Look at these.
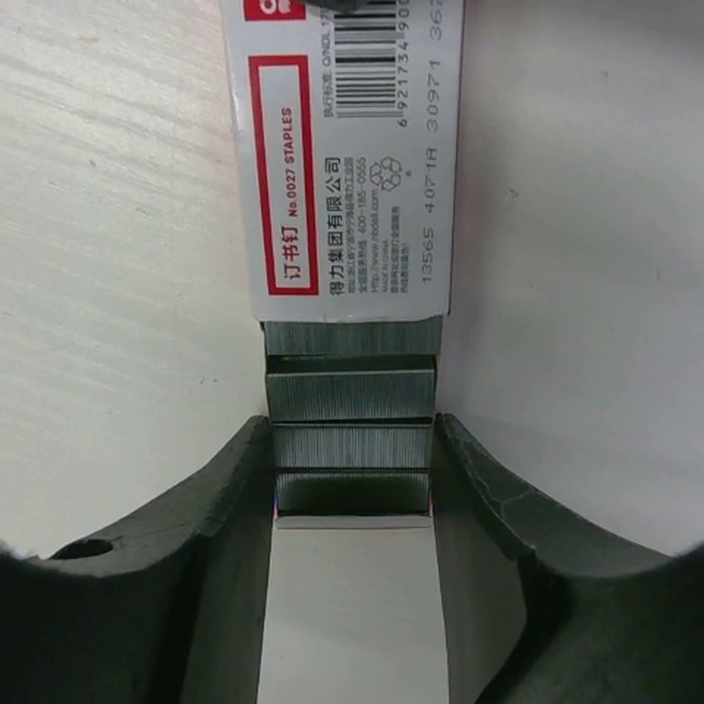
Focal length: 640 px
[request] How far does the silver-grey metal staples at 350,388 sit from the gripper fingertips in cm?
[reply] 1.8
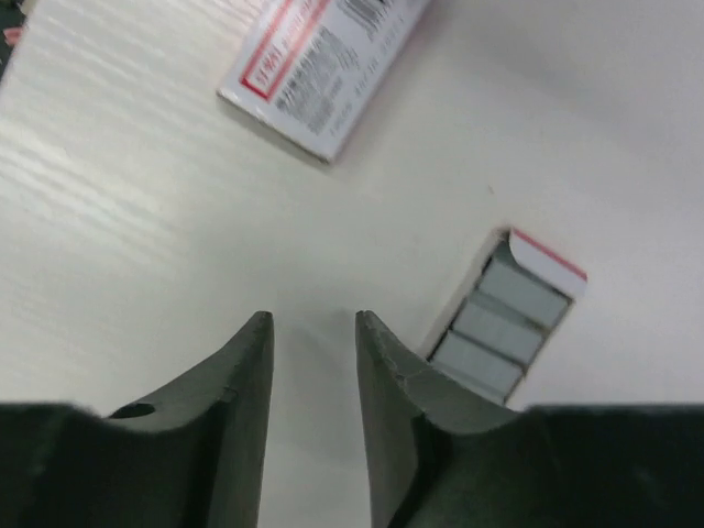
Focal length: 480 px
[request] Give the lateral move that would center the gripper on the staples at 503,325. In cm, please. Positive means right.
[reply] 7.1
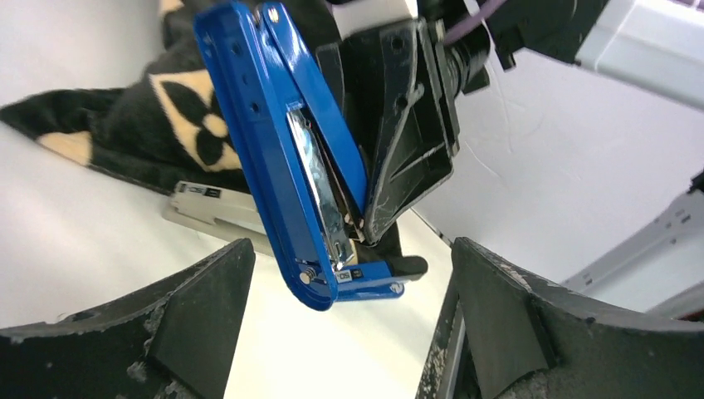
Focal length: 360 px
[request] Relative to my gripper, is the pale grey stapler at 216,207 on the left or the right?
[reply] left
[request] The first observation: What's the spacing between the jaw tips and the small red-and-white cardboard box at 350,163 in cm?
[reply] 6.3
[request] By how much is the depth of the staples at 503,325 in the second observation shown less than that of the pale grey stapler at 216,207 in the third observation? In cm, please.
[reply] 18.9
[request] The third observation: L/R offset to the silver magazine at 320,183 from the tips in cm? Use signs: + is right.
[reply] -1.7
